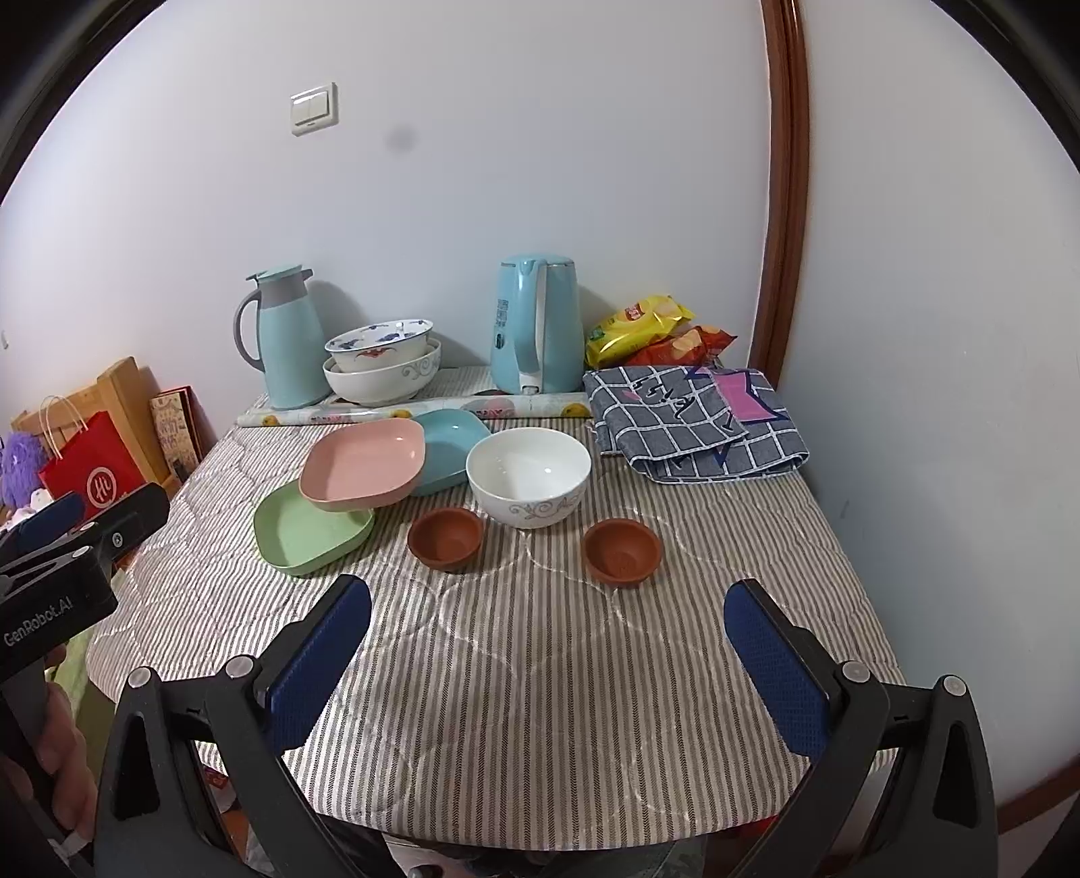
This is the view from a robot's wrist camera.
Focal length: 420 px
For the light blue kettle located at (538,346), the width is 12.7 cm.
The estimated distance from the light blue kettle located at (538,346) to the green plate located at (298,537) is 39.4 cm.
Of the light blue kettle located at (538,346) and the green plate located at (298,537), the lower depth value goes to the green plate.
